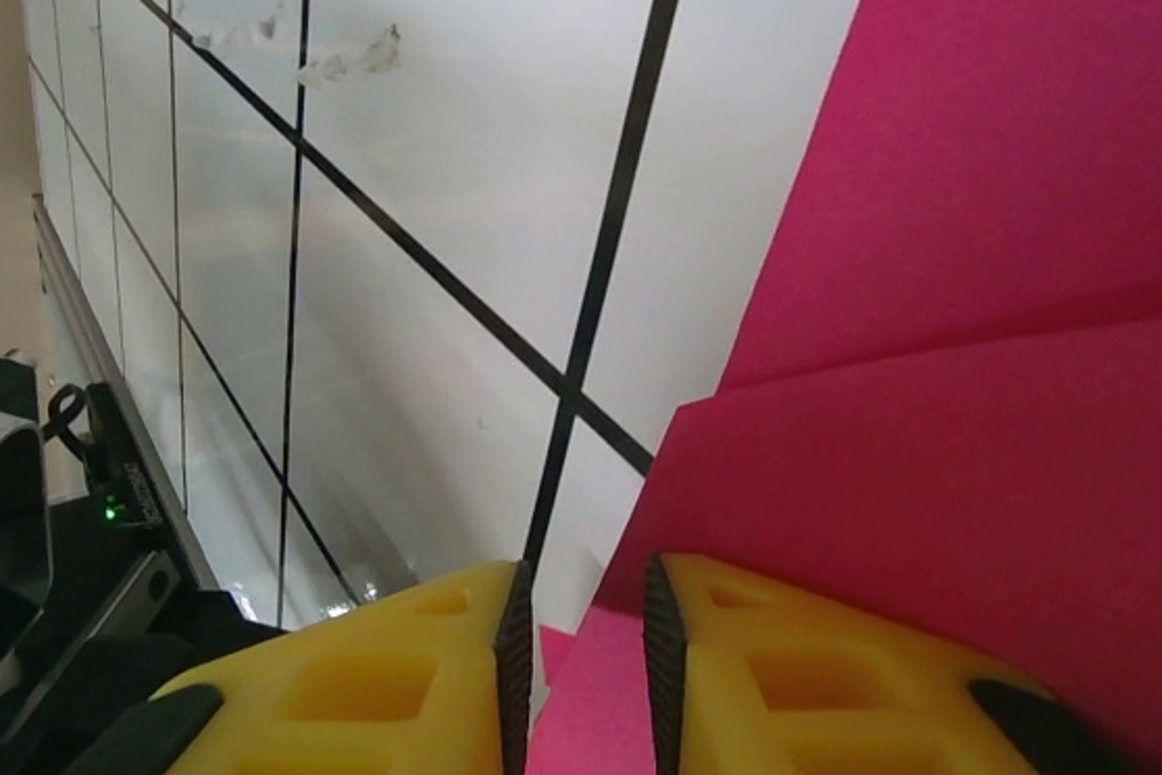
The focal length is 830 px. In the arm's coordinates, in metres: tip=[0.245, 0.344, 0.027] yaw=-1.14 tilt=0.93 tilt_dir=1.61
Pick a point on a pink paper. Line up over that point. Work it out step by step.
Pink paper: pixel (1019, 167)
Where the gripper would land: (655, 571)
Offset right in the image: about 0.040 m
Offset up in the image: about 0.048 m
Image right, in the arm's axes = (cos(yaw), sin(yaw)) = (cos(-1.14), sin(-1.14)) = (0.418, -0.909)
Image up, in the arm's axes = (-sin(yaw), cos(yaw)) = (0.909, 0.418)
Move = offset right * image right + offset up * image up = 0.040 * (0.418, -0.909) + 0.048 * (0.909, 0.418) = (0.060, -0.016) m
Goal = tip + move = (0.245, 0.344) + (0.060, -0.016) = (0.305, 0.328) m
Distance to move = sqrt(0.060^2 + (-0.016)^2) = 0.062 m
Lined up before the move (within 0.02 m)? 0.062 >= 0.02, so no
